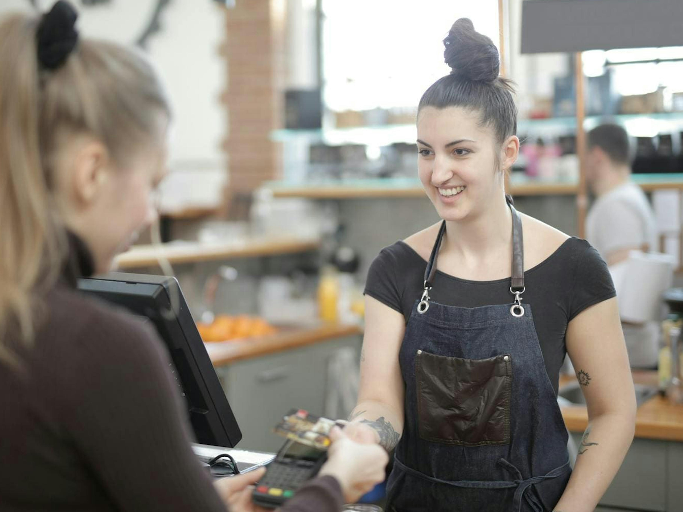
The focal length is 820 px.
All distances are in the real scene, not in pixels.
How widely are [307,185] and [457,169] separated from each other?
3487 mm

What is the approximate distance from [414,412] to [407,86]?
377 centimetres

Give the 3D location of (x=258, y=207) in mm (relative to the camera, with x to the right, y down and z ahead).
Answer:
(-562, -331, 5525)

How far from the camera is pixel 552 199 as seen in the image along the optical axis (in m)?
4.67

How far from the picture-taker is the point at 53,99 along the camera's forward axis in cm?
91

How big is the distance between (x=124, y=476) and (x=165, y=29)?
5.76 metres

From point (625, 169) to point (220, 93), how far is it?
10.3ft

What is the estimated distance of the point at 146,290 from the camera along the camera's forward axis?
54.6 inches

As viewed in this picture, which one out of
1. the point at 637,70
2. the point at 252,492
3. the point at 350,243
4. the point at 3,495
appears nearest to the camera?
the point at 3,495

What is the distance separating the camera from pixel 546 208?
4.70 metres

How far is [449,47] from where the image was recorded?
1804 mm

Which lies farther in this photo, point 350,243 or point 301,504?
point 350,243

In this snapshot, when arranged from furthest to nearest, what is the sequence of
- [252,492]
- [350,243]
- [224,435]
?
[350,243] → [224,435] → [252,492]

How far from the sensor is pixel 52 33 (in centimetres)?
92

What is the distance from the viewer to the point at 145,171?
3.21 ft

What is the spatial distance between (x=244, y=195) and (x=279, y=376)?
2.28 m

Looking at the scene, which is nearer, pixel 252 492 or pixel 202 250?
pixel 252 492

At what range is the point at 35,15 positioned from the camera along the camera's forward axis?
97 centimetres

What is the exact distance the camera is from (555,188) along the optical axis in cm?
432

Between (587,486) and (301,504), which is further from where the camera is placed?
(587,486)

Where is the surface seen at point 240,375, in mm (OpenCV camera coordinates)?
(-448, 534, 3639)

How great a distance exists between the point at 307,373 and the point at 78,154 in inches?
127

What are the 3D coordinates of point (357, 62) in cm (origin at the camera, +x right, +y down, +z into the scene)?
(11, -133, 562)
